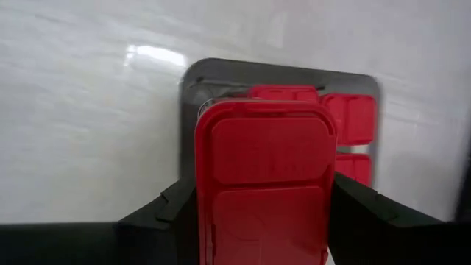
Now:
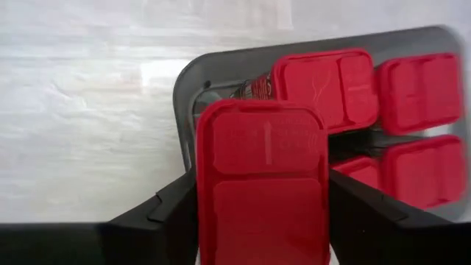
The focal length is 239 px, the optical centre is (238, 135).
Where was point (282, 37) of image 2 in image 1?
[297, 62]
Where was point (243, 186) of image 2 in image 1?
moved
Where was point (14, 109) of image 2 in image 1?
[91, 69]
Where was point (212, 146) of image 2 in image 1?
moved
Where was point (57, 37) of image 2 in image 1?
[138, 22]
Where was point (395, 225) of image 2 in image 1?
on the gripper
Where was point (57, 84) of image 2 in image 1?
[129, 57]
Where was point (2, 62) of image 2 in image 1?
[93, 31]
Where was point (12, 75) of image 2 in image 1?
[97, 43]
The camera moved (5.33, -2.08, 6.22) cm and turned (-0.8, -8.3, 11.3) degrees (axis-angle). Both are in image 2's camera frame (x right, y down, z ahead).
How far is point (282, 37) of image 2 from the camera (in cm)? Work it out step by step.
Same point in image 1: (297, 62)
Lens distortion: small
Without the rotation = (297, 62) rotated by (0.8, 8.3, -11.3) degrees = (319, 41)
Shift in x = 319 - 282 = 37 px
Pixels from centre = 319 - 238 = 81 px
Depth = (focal length · move right - pixels from centre · move ahead) / shift = (239 · 5.33 - 81 · 6.22) / 37 = (1273.87 - 503.82) / 37 = 770.05 / 37 = 20.8 cm
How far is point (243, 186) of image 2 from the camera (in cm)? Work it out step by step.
Same point in image 1: it moved, so can't triangulate
Depth by eye ≈ 7.8 cm
